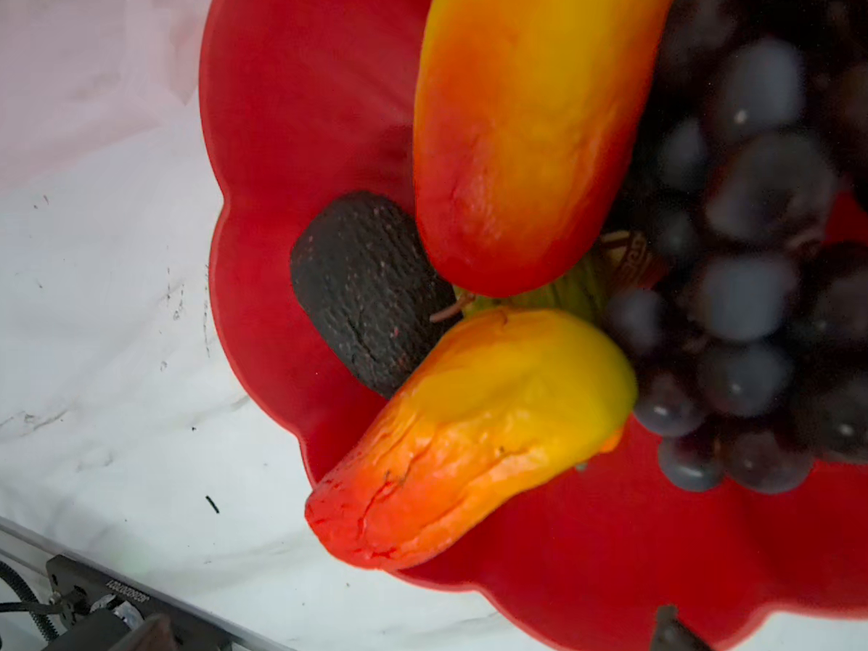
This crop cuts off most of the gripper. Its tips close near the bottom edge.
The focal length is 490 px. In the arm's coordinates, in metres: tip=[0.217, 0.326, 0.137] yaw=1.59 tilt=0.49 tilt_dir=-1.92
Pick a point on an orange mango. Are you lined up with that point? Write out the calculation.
Orange mango: pixel (520, 396)
Going straight down, the gripper lands at: (473, 522)
Error right in the picture ≈ 0.012 m
Error up in the picture ≈ 0.038 m
Picture right, in the arm's axes = (cos(yaw), sin(yaw)) = (cos(1.59), sin(1.59)) = (-0.019, 1.000)
Picture up, in the arm's axes = (-sin(yaw), cos(yaw)) = (-1.000, -0.019)
Move = error right * picture right + error up * picture up = 0.012 * (-0.019, 1.000) + 0.038 * (-1.000, -0.019) = (-0.038, 0.011) m
New position = tip + move = (0.217, 0.326) + (-0.038, 0.011) = (0.179, 0.337) m
Distance to move = sqrt((-0.038)^2 + 0.011^2) = 0.040 m
Lined up (within 0.02 m)? 0.040 >= 0.02, so no
